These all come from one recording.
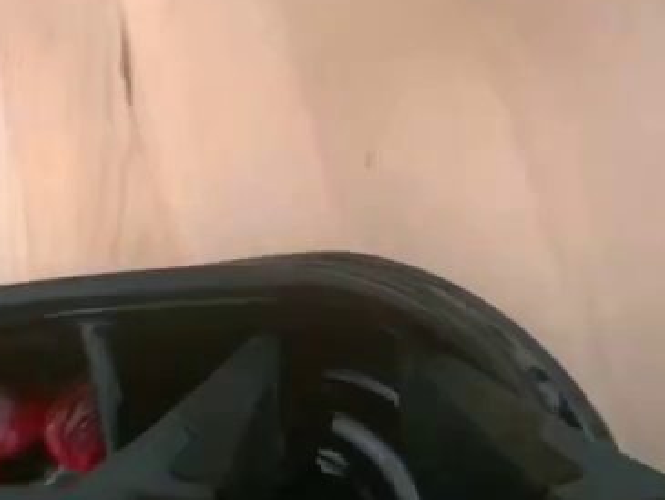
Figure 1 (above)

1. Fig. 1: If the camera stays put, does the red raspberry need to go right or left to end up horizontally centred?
right
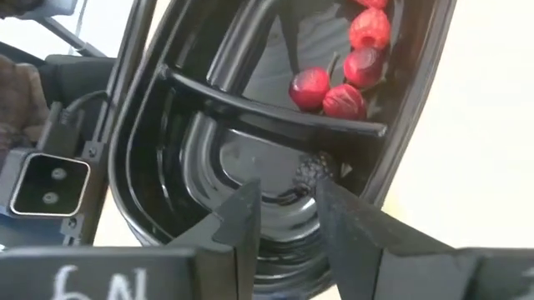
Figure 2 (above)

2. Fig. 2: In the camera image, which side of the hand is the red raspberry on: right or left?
right
